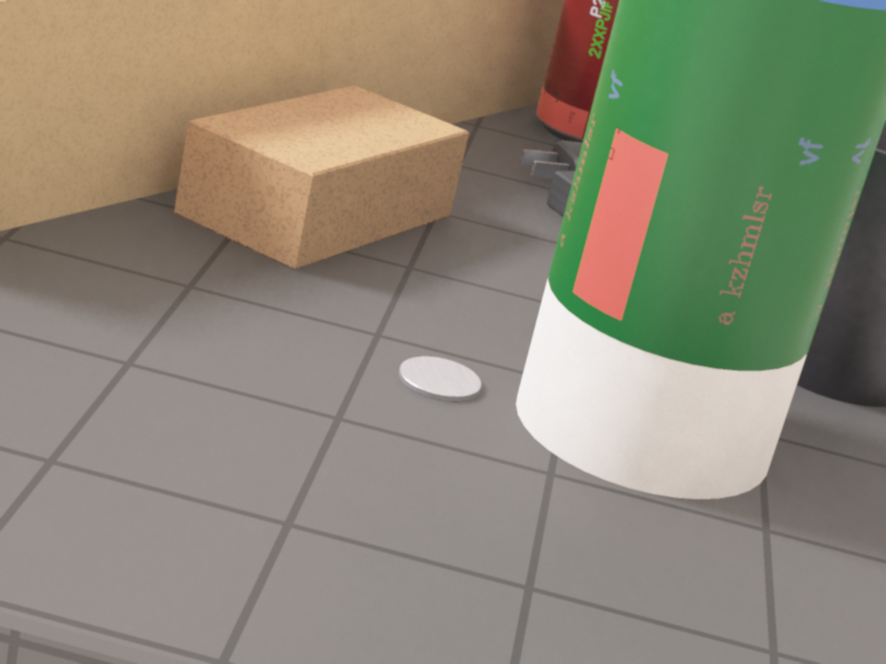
Estimate depth: the coin at (439, 378).
A) 49.4 centimetres
B) 118.1 centimetres
C) 76.4 centimetres
A
Estimate depth: the box at (318, 173).
A) 53.8 centimetres
B) 530.7 centimetres
C) 115.4 centimetres
D) 247.5 centimetres
A
Estimate depth: the spot at pixel (708, 354).
A) 20.6 centimetres
B) 96.0 centimetres
C) 44.4 centimetres
C
